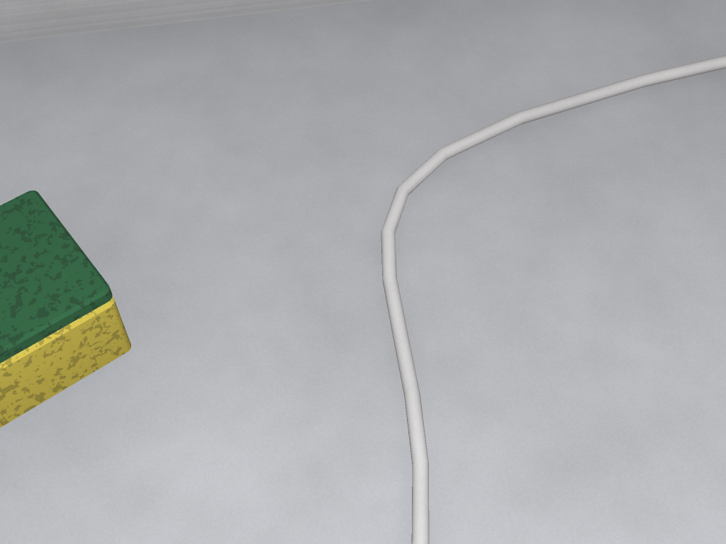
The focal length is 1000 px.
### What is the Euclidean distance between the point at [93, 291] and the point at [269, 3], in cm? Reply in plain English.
The point at [269, 3] lies at a distance from the point at [93, 291] of about 19.1 cm.

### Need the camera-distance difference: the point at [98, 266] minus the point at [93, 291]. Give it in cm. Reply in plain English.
The distance from the camera to the point at [98, 266] minus the distance to the point at [93, 291] comes out to 5.3 cm.

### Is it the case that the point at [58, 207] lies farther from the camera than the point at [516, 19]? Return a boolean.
false

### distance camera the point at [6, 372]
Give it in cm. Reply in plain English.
Relative to the camera, the point at [6, 372] sits at a depth of 31.1 cm.

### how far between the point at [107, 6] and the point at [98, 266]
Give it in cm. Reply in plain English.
The segment joining the point at [107, 6] and the point at [98, 266] has a length of 13.6 cm.

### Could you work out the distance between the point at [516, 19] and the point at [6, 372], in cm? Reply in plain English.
The point at [516, 19] and the point at [6, 372] are 27.0 cm apart.

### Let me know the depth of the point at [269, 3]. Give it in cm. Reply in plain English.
The point at [269, 3] appears at a camera distance of 45.1 cm.

